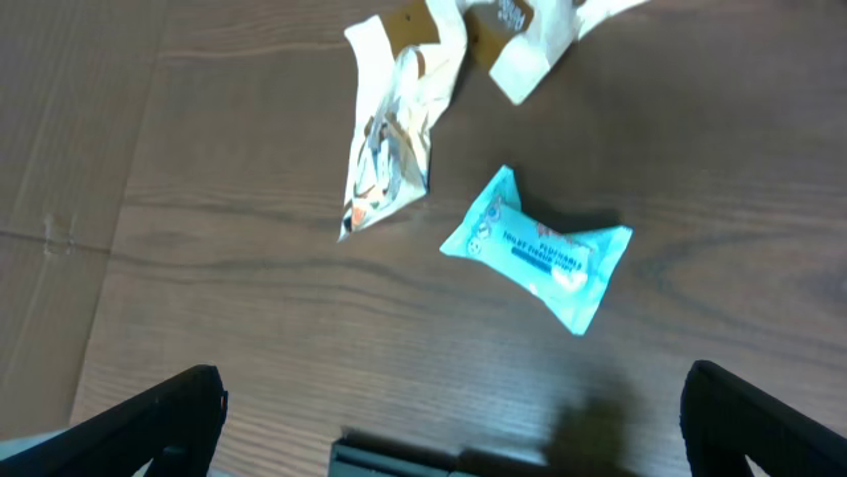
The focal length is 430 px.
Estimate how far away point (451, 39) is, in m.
0.356
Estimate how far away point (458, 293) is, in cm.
37.2
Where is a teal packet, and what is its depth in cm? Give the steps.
Pixel: (536, 249)
Edge pixels: (467, 213), (608, 284)
Apparent size = sqrt((608 - 467)^2 + (284 - 213)^2) = 158 px
Actual size ≈ 11.7 cm
Distance from the camera = focal length * actual size / apparent size = 430 * 11.7 / 158 = 31.8 cm
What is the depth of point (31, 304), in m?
0.450
